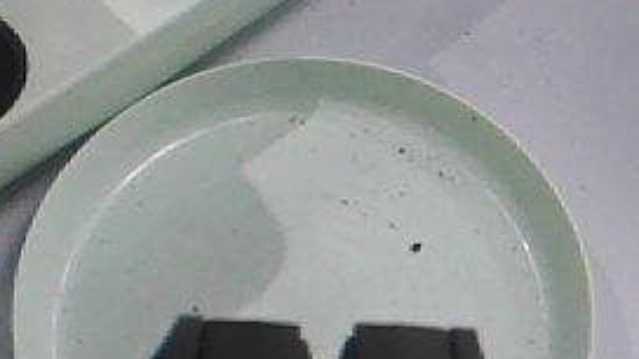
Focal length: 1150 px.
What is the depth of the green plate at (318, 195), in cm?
37.2
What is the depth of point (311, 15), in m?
0.458
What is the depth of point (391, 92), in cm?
41.9
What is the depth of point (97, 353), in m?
0.367
